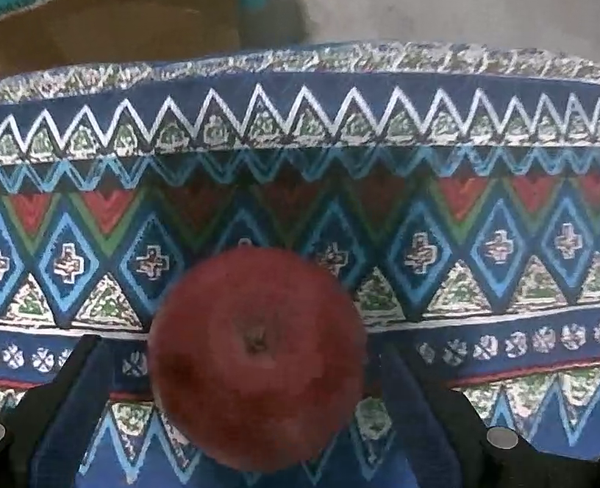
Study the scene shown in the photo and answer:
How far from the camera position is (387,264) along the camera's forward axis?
7.08 inches

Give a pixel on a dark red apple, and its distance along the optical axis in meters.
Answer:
(256, 358), 0.115 meters

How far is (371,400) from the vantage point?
17.4cm

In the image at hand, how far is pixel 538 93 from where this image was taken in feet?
0.576

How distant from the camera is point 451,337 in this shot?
178 mm

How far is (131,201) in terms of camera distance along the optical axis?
16.9cm

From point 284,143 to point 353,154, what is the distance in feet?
0.089

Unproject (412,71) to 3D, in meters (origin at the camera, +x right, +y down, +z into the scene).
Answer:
(0.047, -0.068, 0.170)

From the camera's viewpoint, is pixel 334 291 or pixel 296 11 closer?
pixel 334 291

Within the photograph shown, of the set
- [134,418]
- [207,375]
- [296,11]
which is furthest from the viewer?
[296,11]

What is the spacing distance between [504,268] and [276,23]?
1.895ft

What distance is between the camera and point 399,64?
170 millimetres

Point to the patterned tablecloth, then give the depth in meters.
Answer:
[484,166], 0.179 meters

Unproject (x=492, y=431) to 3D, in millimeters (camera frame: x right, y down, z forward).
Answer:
(39, 37, 79)

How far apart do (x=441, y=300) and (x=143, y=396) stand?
0.127m

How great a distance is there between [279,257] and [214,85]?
76 millimetres

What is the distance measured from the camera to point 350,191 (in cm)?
17.7

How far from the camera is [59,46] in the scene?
1.044 feet

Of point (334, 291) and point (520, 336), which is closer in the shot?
point (334, 291)
